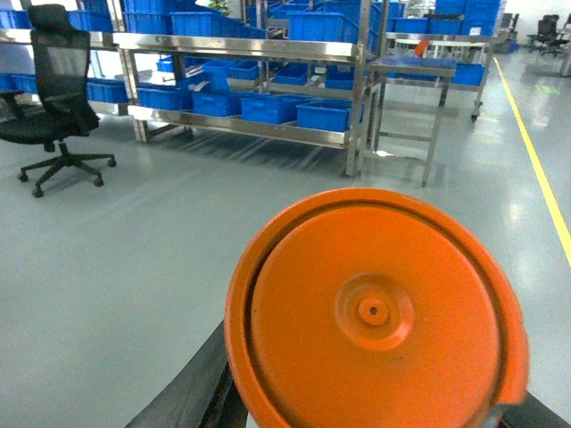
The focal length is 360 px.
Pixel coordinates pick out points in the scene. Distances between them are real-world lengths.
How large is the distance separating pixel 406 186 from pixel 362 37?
3.331 feet

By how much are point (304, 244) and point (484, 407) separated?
0.144 ft

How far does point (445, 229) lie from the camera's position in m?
0.07

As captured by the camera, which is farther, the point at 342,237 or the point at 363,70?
the point at 363,70

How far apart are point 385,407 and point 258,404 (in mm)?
23

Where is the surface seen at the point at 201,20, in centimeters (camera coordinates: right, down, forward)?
(-60.2, -134.6, 236.1)

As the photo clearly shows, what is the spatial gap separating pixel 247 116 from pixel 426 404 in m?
2.69

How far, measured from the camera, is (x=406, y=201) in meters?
0.07

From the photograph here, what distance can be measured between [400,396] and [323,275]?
2.6 cm

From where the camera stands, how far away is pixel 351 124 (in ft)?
7.89

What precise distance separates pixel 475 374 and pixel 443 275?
19 millimetres

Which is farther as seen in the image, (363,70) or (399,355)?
(363,70)

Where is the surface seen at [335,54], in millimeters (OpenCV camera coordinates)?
(259, -993, 2108)

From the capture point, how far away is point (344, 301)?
2.69 inches

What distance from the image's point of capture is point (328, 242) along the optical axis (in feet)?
0.22

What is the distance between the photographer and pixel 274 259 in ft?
0.22

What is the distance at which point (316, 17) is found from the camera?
6.831 ft

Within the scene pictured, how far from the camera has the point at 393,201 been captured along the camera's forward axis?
67 millimetres

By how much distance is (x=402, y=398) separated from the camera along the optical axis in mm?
66

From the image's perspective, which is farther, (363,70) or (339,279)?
(363,70)

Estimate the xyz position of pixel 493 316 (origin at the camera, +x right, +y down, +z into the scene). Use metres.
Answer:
(0.037, 0.017, 0.066)
